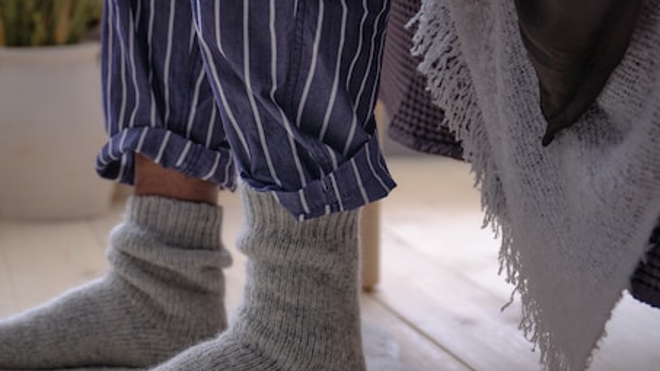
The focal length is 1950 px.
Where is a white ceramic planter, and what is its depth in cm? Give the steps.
Location: (44, 133)
Edges: (41, 48), (45, 220)
Apparent size = √((45 - 41)² + (220 - 48)²) = 172 px
Real size ≈ 23.6 cm
Depth = focal length · real size / apparent size = 1950 · 23.6 / 172 = 267.6 cm
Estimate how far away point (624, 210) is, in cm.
166.3
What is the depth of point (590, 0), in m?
1.704
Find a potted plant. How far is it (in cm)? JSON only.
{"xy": [32, 5], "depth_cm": 267.8}
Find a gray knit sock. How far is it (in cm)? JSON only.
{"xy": [245, 361], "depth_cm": 177.2}
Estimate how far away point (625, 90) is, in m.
1.688
